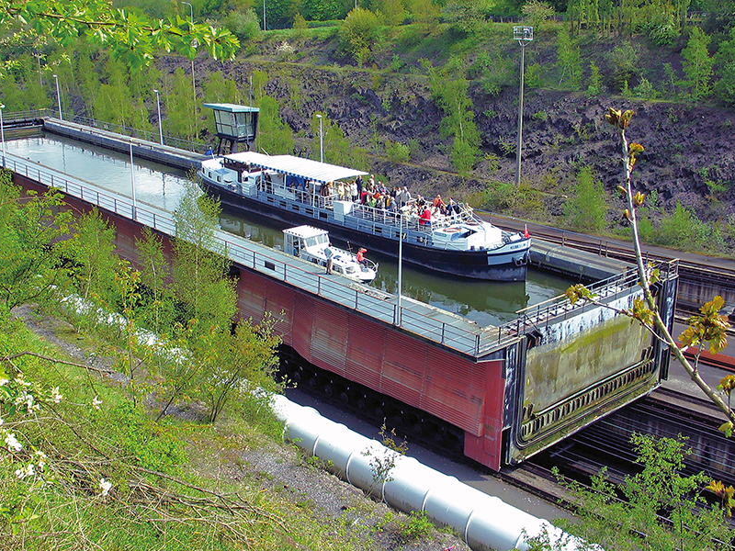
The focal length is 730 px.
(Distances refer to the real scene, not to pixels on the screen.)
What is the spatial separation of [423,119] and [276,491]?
5524cm

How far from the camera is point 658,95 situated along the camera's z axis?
56375mm

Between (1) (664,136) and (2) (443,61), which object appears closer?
(1) (664,136)

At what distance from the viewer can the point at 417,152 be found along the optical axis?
65.3 meters

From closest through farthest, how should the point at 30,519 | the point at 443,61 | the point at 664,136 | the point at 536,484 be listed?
the point at 30,519, the point at 536,484, the point at 664,136, the point at 443,61

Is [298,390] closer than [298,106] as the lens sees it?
Yes

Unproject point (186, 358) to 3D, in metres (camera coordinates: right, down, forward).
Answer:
(-4.76, 2.19, 19.28)

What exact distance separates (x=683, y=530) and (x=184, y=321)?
56.0ft

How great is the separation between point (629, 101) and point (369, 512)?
48442mm

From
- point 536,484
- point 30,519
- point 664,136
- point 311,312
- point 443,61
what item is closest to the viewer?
point 30,519

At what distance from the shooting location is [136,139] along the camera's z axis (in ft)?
188

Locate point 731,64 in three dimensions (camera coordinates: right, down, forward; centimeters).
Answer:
(2530, -1465, 5135)

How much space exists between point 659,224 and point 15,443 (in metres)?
44.9

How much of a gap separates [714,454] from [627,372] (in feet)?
12.0

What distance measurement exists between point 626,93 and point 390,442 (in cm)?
4655

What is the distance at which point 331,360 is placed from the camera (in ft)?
82.0

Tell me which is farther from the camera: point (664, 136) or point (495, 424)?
point (664, 136)

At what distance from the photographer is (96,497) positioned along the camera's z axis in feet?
35.9

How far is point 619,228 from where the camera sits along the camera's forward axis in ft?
151

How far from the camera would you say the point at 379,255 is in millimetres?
32667

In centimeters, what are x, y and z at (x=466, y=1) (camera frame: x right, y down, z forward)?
(1007, -2799, 7508)

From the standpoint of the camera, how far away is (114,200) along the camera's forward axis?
35.0 meters

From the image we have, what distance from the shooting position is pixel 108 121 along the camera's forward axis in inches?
2667
